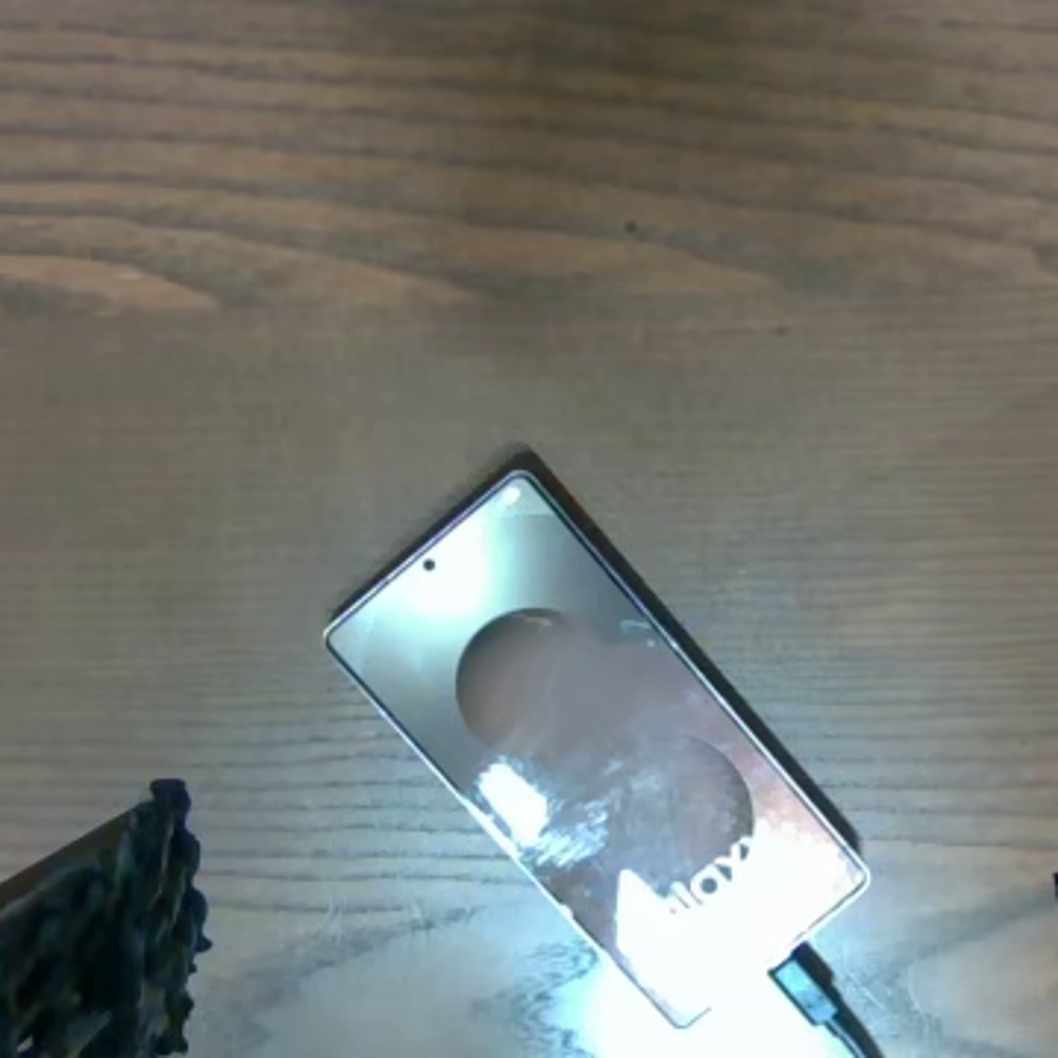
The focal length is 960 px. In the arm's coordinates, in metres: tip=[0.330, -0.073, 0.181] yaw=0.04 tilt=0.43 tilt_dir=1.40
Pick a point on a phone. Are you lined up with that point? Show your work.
Phone: pixel (548, 689)
Going straight down, the gripper lands at: (599, 623)
Offset right in the image ≈ -0.015 m
Offset up in the image ≈ -0.019 m
Image right, in the arm's axes = (cos(yaw), sin(yaw)) = (cos(0.04), sin(0.04)) = (0.999, 0.040)
Image up, in the arm's axes = (-sin(yaw), cos(yaw)) = (-0.040, 0.999)
Move = offset right · image right + offset up · image up = -0.015 · (0.999, 0.040) + (-0.019) · (-0.040, 0.999) = (-0.014, -0.020) m
New position = tip + move = (0.330, -0.073) + (-0.014, -0.020) = (0.316, -0.093) m
Distance to move = √((-0.014)² + (-0.020)²) = 0.024 m
Lined up (within 0.02 m)? 0.024 ≥ 0.02, so no
